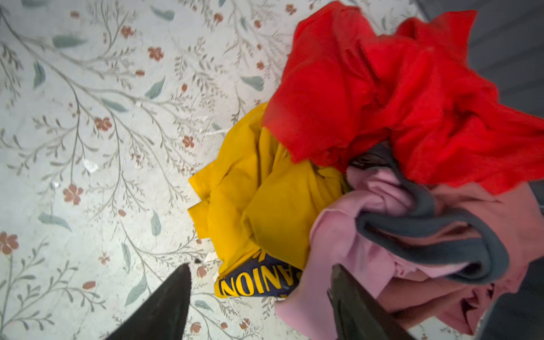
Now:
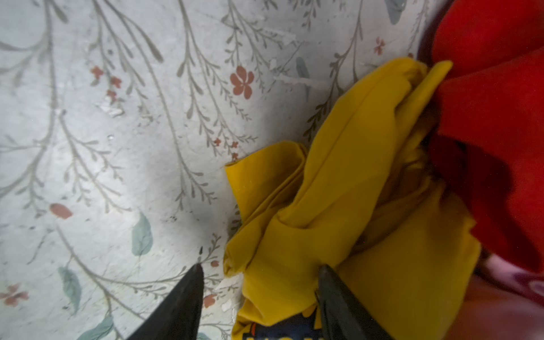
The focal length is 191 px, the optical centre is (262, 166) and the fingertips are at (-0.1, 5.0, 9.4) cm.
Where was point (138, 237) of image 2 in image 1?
[154, 224]
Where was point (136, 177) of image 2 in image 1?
[149, 193]
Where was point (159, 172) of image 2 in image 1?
[159, 189]
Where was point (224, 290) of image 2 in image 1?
[211, 263]
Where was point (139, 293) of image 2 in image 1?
[158, 261]
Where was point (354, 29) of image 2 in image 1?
[238, 102]
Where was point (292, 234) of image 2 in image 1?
[217, 189]
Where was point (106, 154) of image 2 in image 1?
[137, 185]
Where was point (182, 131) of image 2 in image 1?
[166, 168]
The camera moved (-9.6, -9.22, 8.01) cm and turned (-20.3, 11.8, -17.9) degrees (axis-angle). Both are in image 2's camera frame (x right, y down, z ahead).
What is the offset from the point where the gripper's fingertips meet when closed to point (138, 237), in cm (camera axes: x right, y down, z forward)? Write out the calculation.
In image 1: (154, 224)
Lens distortion: small
Corrected for the turn = (154, 224) rotated by (20.3, -11.8, 17.9) degrees = (93, 111)
Parallax in y = 111 − 237 = -126 px
Pixels from centre = 111 − 166 = -55 px
Depth = (focal length × move down − pixels from centre × move ahead) / parallax = (191 × (-9.22) − (-55) × 8.01) / (-126) = (-1761.02 − (-440.55)) / (-126) = -1320.47 / (-126) = 10.5 cm
Right of the camera ≈ -6.8 cm
Down from the camera ≈ 3.7 cm
Offset = (right, down, depth) − fingertips = (-6.8, 3.7, 10.5) − (-0.1, 5.0, 9.4) = (-6.7, -1.3, 1.1) cm
Between the fingers? no
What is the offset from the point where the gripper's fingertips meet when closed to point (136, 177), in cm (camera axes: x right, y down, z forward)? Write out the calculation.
In image 1: (149, 193)
Lens distortion: small
Corrected for the turn = (149, 193) rotated by (20.3, -11.8, 17.9) degrees = (88, 72)
Parallax in y = 72 − 177 = -105 px
Pixels from centre = 72 − 166 = -94 px
Depth = (focal length × move down − pixels from centre × move ahead) / parallax = (191 × (-9.22) − (-94) × 8.01) / (-105) = (-1761.02 − (-752.94)) / (-105) = -1008.08 / (-105) = 9.6 cm
Right of the camera = (x − centre x) × depth / focal length = (136 − 262) × 9.6 / 191 = -6.3 cm
Down from the camera = (y − centre y) × depth / focal length = (177 − 166) × 9.6 / 191 = 0.6 cm
Offset = (right, down, depth) − fingertips = (-6.3, 0.6, 9.6) − (-0.1, 5.0, 9.4) = (-6.2, -4.4, 0.2) cm
Between the fingers? no
